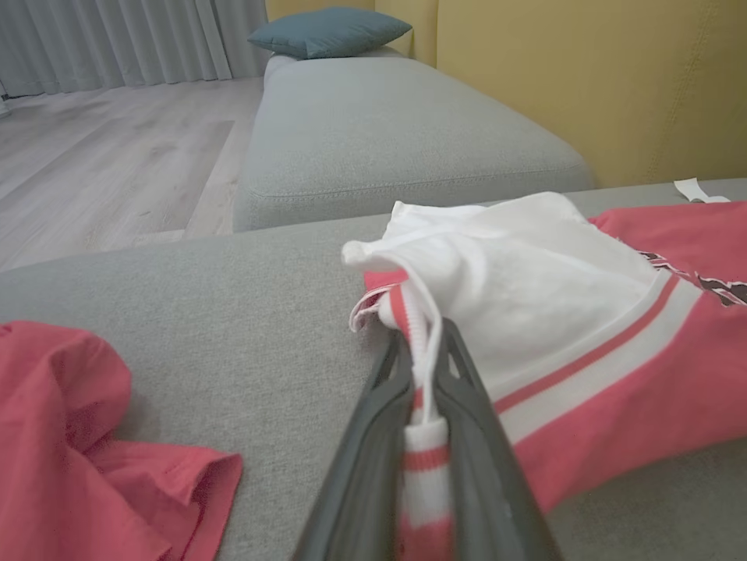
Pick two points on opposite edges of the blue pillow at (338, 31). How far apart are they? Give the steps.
Physical size ≈ 65.0 cm
Opposite edges: (249, 36), (411, 28)
Apparent size = √((411 - 249)² + (36 - 28)²) = 162 px
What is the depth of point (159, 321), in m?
0.24
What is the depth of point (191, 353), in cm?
21.5
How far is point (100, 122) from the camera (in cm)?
202.9
